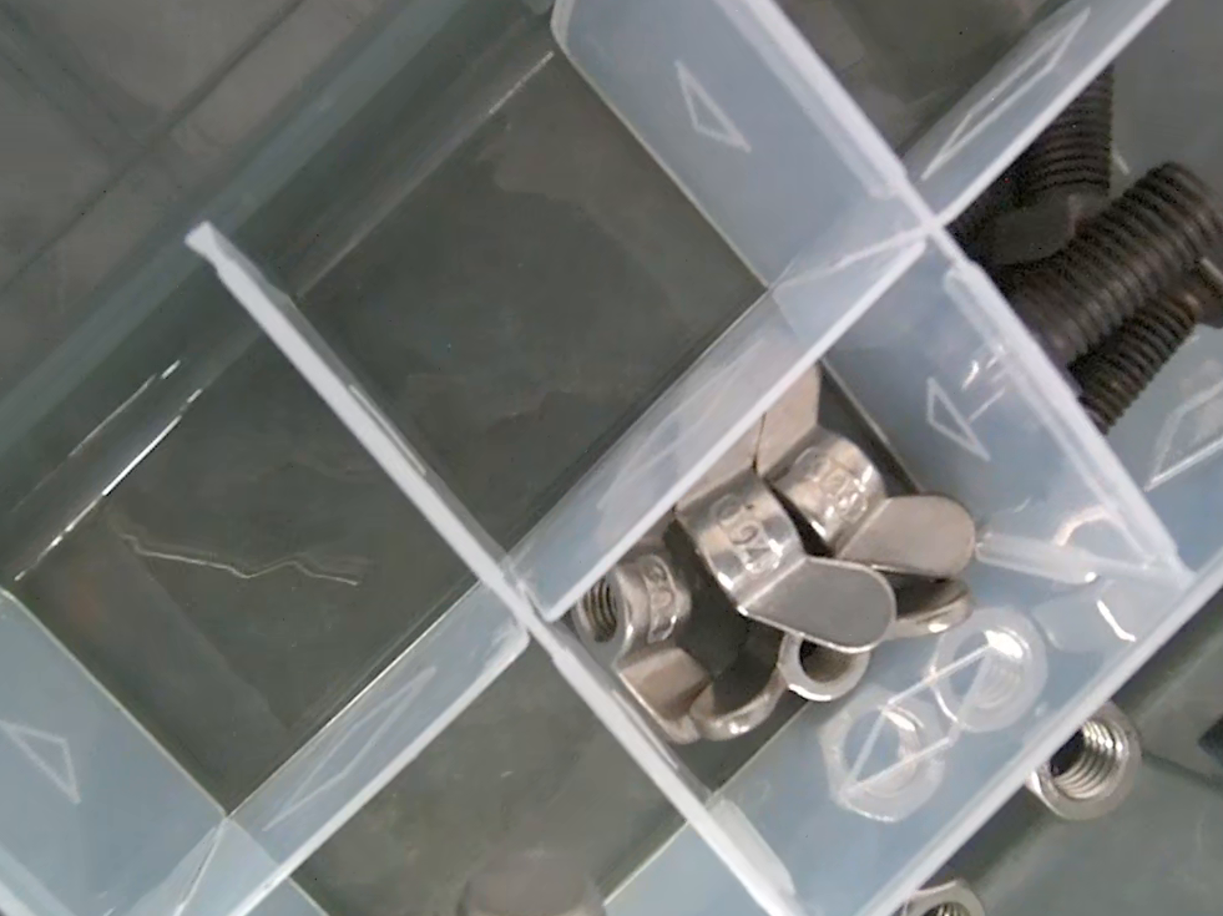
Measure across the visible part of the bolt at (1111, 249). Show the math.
Actual span: about 1.6 cm
Edges: (1089, 220), (1151, 301)
Apparent span = sqrt((1151 - 1089)^2 + (301 - 220)^2) = 102 px
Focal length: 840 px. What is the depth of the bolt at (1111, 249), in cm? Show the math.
Depth = focal length * actual span / apparent span = 840 * 1.6 / 102 = 13.2 cm
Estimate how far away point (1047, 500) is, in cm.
13.2
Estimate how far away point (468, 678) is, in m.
0.113
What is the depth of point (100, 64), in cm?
14.8
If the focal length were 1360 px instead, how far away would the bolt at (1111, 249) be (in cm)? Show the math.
Depth = focal length * actual span / apparent span = 1360 * 1.6 / 102 = 21.3 cm
